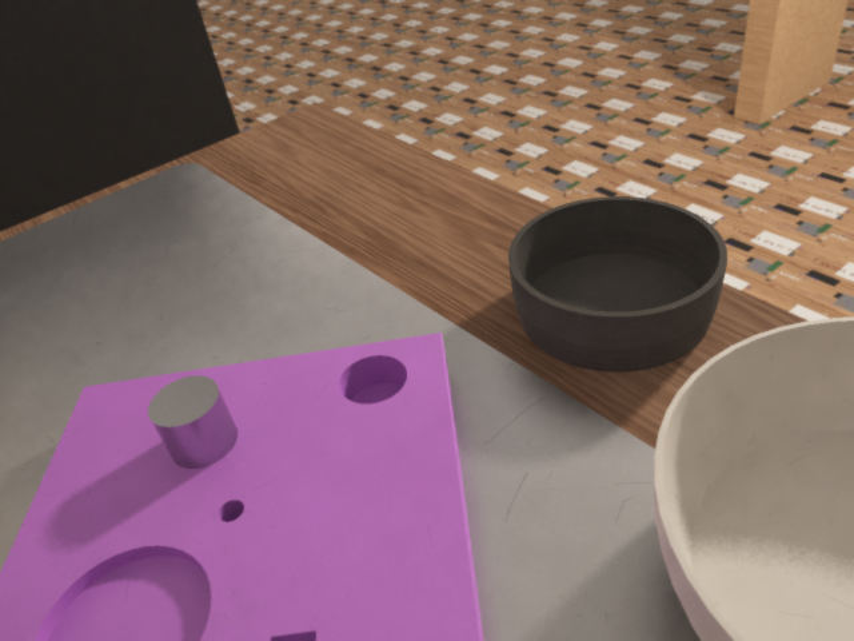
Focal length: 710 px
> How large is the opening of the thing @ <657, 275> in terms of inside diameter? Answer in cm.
7.3 cm
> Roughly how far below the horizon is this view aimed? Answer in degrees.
39°
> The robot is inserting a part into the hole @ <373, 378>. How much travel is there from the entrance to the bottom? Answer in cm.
1.3 cm
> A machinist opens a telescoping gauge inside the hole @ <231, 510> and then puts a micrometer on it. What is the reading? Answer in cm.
0.8 cm
